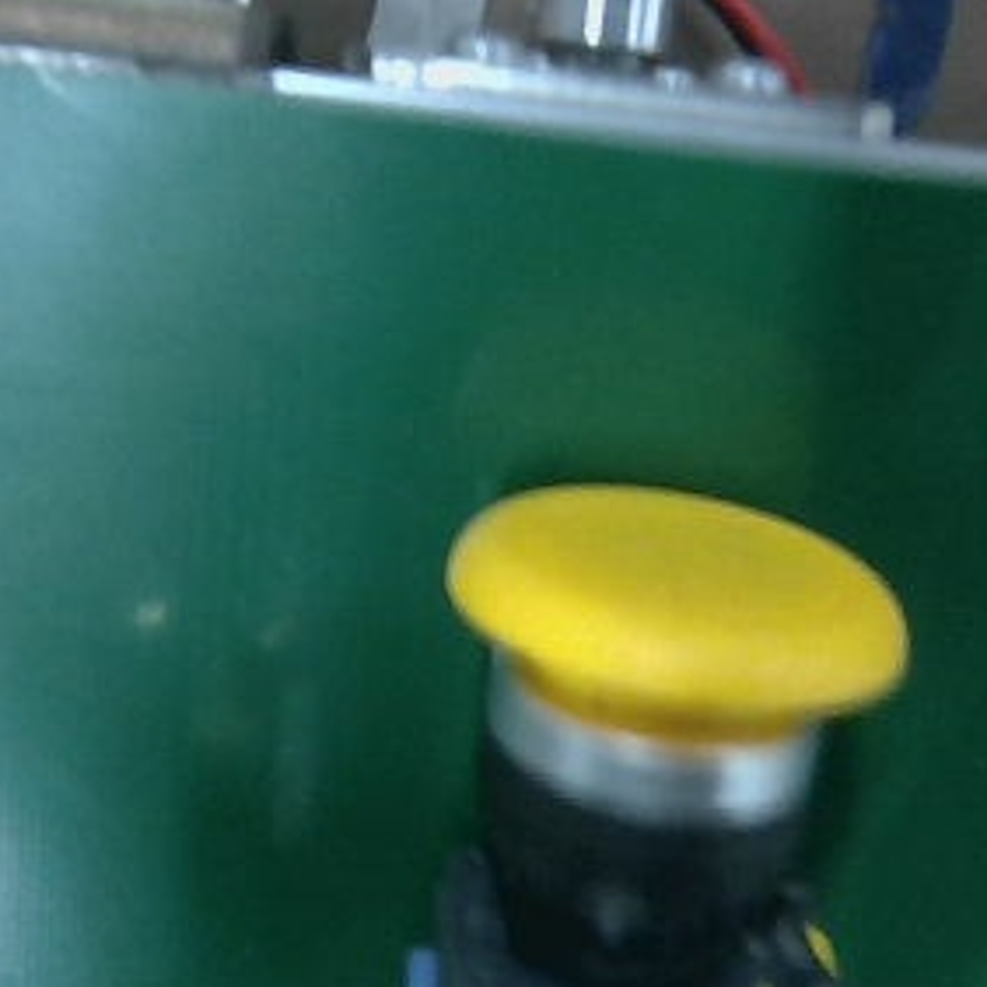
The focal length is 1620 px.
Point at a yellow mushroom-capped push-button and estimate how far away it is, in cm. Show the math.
Location: (673, 614)
Endpoints: (451, 578), (903, 653)
Size in pixels = √((903 − 451)² + (653 − 578)²) = 458 px
Real size ≈ 4.0 cm
Depth = focal length × real size ÷ size in pixels = 1620 × 4.0 ÷ 458 = 14.1 cm
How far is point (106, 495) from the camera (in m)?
0.154
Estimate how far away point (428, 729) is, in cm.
16.1
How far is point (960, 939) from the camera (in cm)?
16.8
